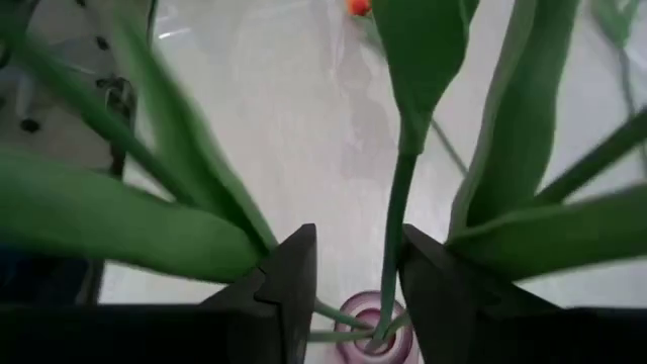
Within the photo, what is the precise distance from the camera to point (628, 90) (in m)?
0.37

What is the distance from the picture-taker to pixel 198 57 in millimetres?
482

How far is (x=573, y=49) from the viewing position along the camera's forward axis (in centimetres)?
41.3

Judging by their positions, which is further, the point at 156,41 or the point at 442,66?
the point at 156,41

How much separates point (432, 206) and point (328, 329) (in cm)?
15.2

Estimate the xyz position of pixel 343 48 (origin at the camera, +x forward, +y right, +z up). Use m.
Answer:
(0.460, 0.022, 0.192)

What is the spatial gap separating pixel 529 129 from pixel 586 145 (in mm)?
334

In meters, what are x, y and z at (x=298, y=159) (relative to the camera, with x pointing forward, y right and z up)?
(0.372, -0.033, 0.029)

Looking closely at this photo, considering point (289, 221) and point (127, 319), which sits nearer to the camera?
point (127, 319)

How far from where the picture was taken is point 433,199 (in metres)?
0.33

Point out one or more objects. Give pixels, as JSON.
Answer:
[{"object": "green stem", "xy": [392, 252]}]

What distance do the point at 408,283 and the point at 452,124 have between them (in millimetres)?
320

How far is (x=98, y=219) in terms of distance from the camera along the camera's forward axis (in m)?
0.09

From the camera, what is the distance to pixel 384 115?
391 mm

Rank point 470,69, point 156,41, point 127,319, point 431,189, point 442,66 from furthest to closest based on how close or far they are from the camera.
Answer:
point 156,41, point 470,69, point 431,189, point 442,66, point 127,319

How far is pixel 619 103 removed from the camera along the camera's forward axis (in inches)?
14.36

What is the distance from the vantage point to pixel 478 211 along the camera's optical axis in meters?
0.10

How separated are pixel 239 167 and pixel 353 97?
0.16 metres
